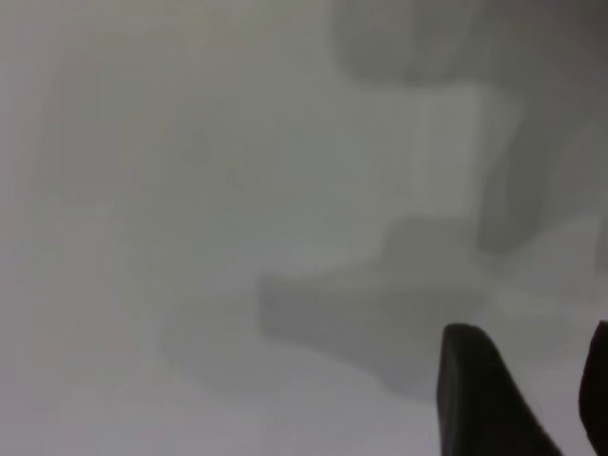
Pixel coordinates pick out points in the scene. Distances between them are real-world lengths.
Determine the distance from the spot at pixel (115,431) to the spot at pixel (500,310).
About 15.1cm
Guess how far the spot at pixel (105,149) is from the lens.
About 18.8cm
How far back from the lens is the spot at pixel (359,131)?
About 16.4cm
Taking 7cm as the threshold, is the spot at pixel (271,226) beyond it from the camera?
Yep
Depth of the spot at pixel (500,310) from the viewer?
About 17.1cm
Verify: the spot at pixel (49,96) has smaller depth from the camera than the spot at pixel (115,431).
Yep
How much distance separates the camera from the spot at pixel (66,417)?
About 23.0cm
